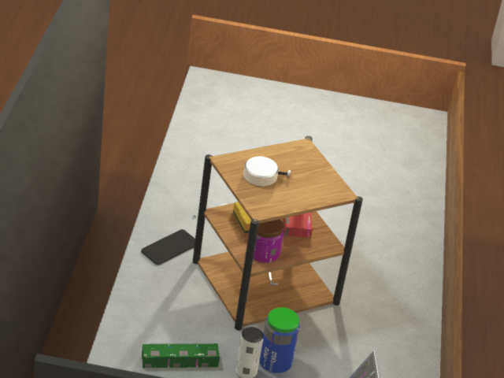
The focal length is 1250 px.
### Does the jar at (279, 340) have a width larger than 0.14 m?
no

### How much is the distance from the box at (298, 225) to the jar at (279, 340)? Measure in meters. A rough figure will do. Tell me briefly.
Estimated: 0.3 m.

